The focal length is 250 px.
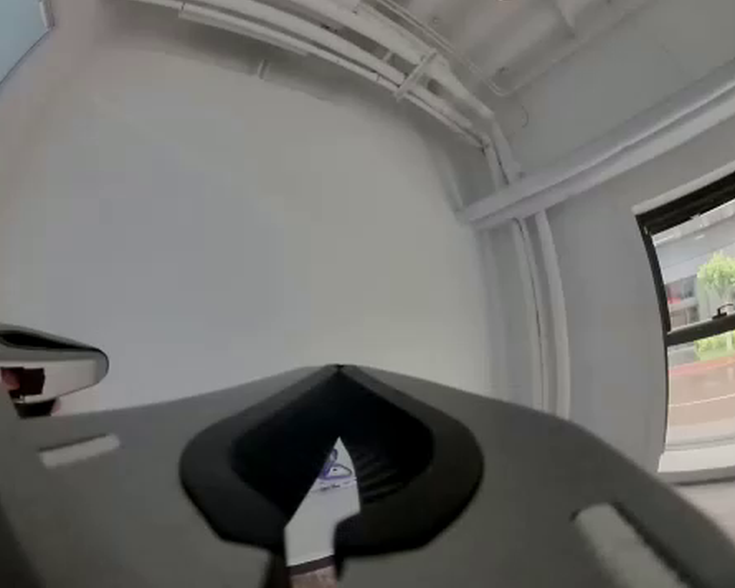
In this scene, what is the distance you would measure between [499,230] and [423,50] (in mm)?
1489

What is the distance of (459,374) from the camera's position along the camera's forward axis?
1.54 meters

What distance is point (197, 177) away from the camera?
32.48 inches

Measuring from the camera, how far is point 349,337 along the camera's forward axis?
3.743ft

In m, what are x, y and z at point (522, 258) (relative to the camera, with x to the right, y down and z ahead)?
(1.124, -0.220, 1.664)

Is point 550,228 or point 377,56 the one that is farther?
point 550,228

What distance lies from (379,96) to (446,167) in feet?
2.65

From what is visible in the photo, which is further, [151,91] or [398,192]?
[398,192]

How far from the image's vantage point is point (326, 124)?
1243 millimetres

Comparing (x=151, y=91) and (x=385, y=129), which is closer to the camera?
(x=151, y=91)

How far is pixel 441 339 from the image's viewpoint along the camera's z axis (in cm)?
148.4

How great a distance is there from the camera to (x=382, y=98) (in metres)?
1.59

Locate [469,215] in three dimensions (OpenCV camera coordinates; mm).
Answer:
(772, -561, 1741)

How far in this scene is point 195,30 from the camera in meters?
0.79

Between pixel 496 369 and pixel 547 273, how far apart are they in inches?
30.34

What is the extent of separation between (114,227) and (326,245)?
0.89 m

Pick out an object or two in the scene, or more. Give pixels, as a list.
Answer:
- pack [334,469]

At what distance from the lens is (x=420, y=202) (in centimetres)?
158.3
